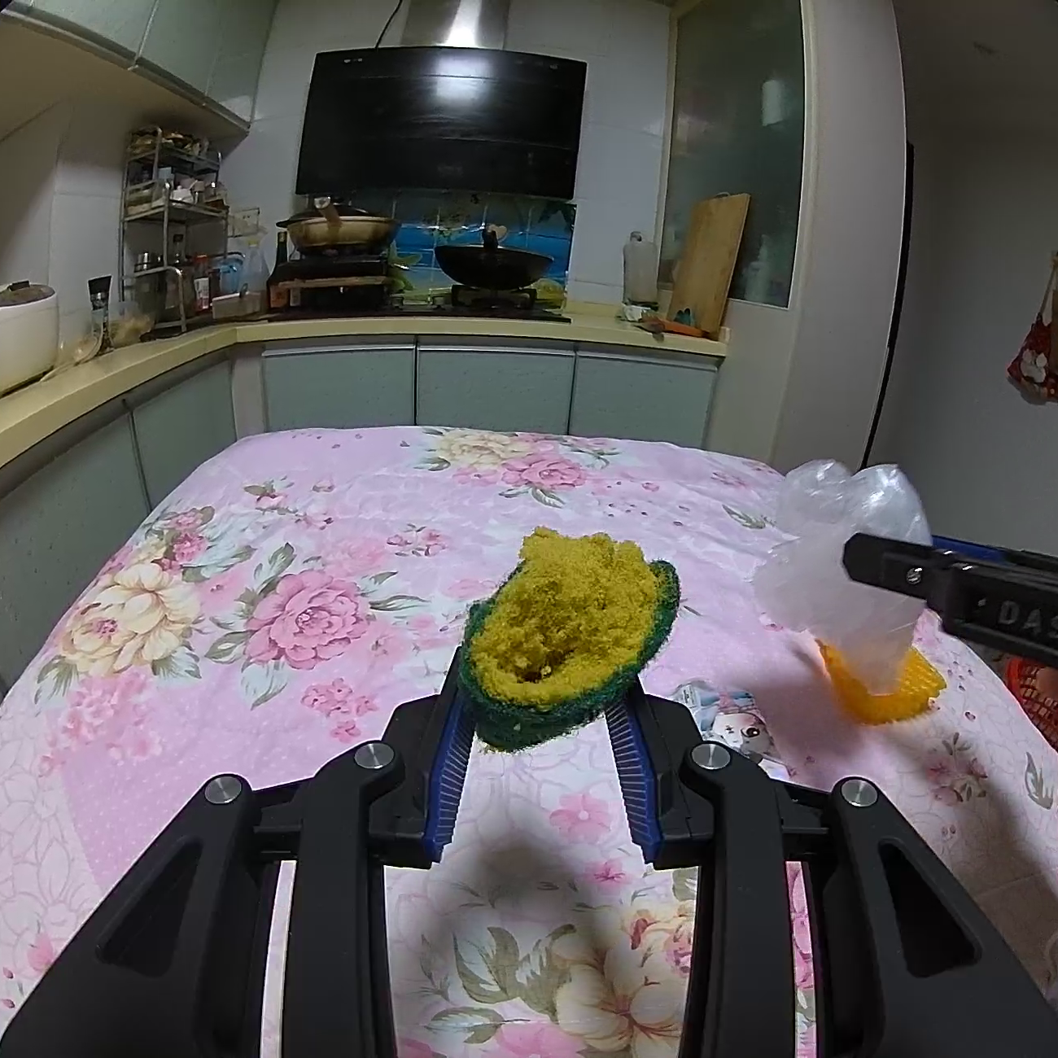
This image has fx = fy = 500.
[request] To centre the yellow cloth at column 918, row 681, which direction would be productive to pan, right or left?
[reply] right
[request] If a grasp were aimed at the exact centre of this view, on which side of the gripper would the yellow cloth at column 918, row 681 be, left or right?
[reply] right
